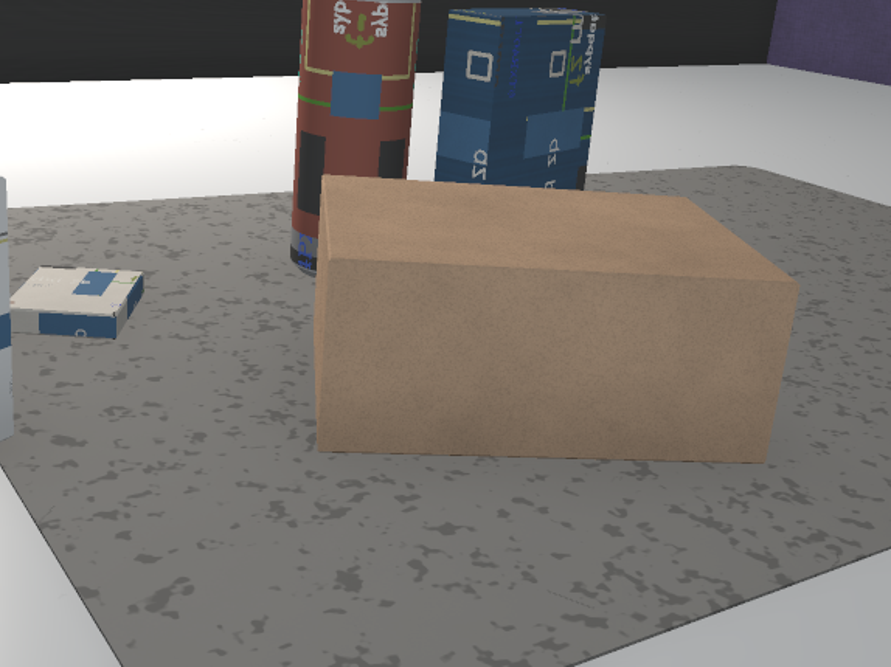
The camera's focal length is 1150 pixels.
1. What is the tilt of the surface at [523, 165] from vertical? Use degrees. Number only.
0
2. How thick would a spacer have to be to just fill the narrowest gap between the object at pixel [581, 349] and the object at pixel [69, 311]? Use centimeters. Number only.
7.4
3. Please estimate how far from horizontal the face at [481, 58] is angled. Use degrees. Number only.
90
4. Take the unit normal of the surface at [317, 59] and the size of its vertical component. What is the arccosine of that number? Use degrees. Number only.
90
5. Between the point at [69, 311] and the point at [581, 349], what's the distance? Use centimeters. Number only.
20.2
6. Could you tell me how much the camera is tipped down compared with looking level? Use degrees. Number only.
20
